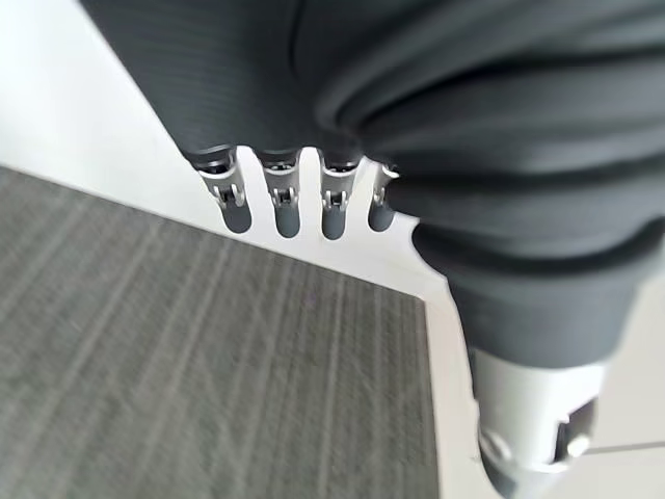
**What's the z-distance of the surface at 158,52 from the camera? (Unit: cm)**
Its depth is about 6.0 centimetres.

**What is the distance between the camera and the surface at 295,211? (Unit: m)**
Maybe 0.176 metres.

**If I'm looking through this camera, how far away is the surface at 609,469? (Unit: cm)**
Maybe 41.4 centimetres.

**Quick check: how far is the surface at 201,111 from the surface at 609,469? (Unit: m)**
My estimate is 0.593 metres.

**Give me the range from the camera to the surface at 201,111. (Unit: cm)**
Maybe 7.6 centimetres.

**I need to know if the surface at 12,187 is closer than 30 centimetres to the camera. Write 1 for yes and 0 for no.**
0

